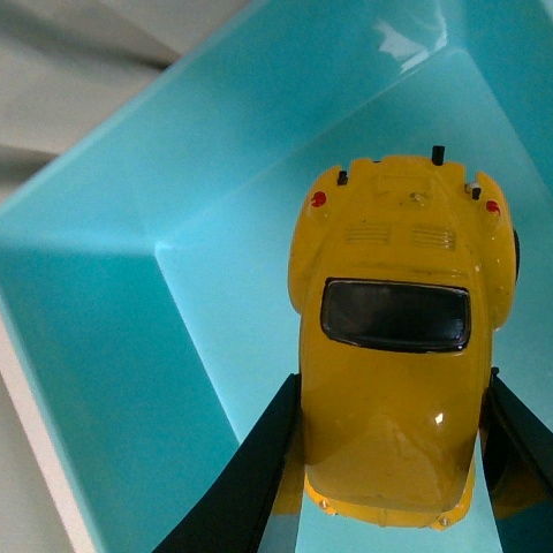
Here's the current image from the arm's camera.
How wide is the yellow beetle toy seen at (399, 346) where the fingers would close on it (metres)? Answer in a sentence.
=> The yellow beetle toy seen at (399, 346) has a width of 0.035 metres.
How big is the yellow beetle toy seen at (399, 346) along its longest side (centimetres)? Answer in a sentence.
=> At full length, the yellow beetle toy seen at (399, 346) measures close to 7.3 centimetres.
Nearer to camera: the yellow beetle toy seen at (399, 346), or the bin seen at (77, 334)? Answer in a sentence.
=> Between the yellow beetle toy seen at (399, 346) and the bin seen at (77, 334), the lens is nearest to the yellow beetle toy.
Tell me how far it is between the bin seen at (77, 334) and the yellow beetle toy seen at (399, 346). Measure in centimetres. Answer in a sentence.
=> The estimated distance from the yellow beetle toy seen at (399, 346) to the bin seen at (77, 334) is 19.1 centimetres.
